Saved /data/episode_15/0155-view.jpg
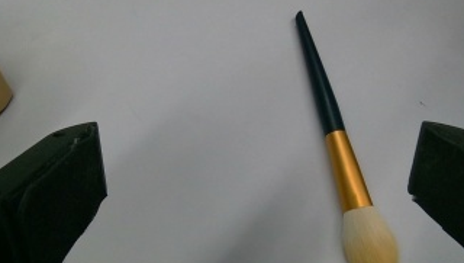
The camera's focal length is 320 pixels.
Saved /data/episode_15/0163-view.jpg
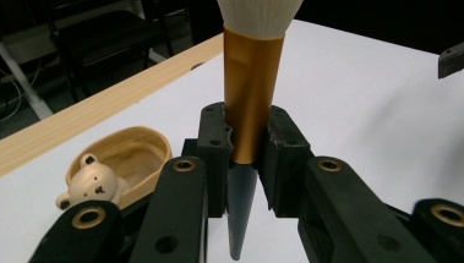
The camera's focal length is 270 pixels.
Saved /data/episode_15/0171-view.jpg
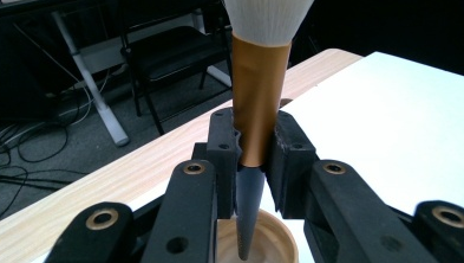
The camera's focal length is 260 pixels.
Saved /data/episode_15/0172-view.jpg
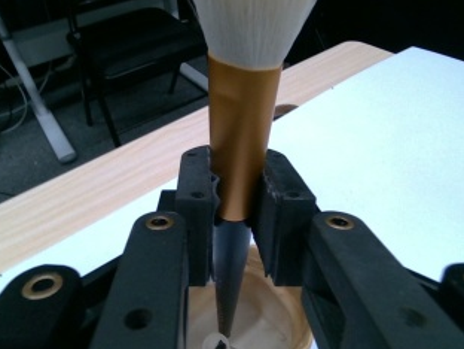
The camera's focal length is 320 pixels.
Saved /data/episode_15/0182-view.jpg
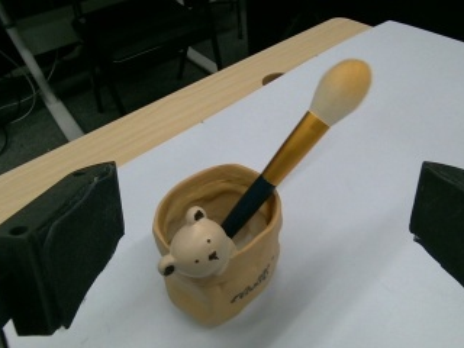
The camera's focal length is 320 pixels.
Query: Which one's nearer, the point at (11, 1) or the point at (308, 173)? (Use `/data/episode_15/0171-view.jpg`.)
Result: The point at (308, 173).
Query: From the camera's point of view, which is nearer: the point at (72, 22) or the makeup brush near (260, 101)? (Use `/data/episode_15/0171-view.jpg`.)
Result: The makeup brush near (260, 101).
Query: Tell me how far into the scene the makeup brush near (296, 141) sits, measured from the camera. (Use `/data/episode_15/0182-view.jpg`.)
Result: 17.7 centimeters.
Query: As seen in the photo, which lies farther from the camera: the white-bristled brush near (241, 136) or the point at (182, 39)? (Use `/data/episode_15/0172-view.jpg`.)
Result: The point at (182, 39).
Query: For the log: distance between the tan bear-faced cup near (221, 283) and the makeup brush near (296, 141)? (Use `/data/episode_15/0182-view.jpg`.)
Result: 9.0 centimeters.
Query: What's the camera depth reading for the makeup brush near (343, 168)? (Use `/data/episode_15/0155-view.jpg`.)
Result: 17.6 centimeters.
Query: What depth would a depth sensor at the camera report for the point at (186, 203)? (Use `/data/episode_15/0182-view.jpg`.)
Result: 20.9 centimeters.
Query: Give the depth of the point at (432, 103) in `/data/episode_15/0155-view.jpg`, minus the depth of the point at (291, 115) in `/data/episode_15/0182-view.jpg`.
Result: -15.2 centimeters.
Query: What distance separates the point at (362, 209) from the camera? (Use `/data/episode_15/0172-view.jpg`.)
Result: 28.8 centimeters.
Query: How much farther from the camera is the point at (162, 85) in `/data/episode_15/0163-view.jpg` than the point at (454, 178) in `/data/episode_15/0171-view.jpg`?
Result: 15.8 centimeters.
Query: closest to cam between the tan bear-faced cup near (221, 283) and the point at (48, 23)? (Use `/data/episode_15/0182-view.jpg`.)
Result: The tan bear-faced cup near (221, 283).
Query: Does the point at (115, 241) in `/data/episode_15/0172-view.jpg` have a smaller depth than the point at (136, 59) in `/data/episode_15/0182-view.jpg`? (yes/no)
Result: Yes.
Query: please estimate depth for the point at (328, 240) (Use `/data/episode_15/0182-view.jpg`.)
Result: 25.3 centimeters.
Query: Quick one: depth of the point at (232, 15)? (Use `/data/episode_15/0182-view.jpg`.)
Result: 211.1 centimeters.
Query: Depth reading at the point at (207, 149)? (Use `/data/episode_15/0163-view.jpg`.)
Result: 7.9 centimeters.
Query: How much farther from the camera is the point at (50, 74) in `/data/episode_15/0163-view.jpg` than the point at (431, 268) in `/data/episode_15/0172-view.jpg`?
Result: 140.5 centimeters.
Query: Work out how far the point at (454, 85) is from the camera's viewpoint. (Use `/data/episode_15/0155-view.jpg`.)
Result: 21.9 centimeters.
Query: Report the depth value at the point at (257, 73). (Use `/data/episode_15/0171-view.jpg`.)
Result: 7.9 centimeters.
